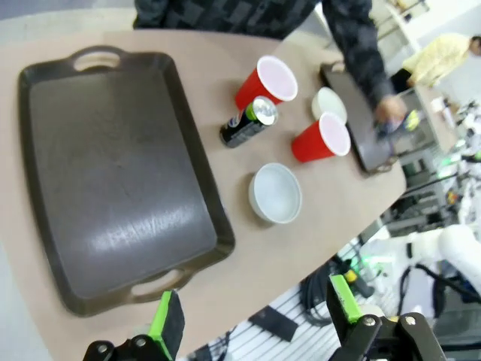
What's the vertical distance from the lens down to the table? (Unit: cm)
40.6 centimeters.
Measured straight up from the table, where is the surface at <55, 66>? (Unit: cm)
1.7 centimeters.
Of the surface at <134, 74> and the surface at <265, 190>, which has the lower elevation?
The surface at <134, 74>.
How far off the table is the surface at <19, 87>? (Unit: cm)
2.2 centimeters.
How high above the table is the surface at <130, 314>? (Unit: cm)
0.0 centimeters.
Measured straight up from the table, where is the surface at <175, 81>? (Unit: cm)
2.0 centimeters.
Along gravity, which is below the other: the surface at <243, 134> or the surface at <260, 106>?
The surface at <243, 134>.
